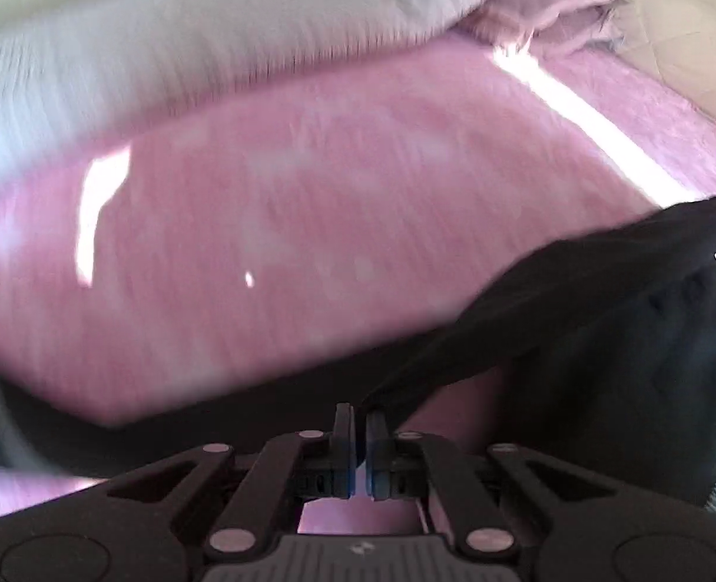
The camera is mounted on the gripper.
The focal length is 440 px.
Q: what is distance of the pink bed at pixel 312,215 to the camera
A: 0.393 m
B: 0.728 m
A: A
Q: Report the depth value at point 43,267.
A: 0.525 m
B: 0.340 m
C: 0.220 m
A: B
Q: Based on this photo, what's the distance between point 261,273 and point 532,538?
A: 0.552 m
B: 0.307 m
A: B
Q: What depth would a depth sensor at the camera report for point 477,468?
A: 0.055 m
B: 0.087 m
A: B
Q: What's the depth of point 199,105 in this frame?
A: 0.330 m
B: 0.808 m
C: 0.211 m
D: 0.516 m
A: D
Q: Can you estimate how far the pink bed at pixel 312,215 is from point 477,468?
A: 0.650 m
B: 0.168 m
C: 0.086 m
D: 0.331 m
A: D
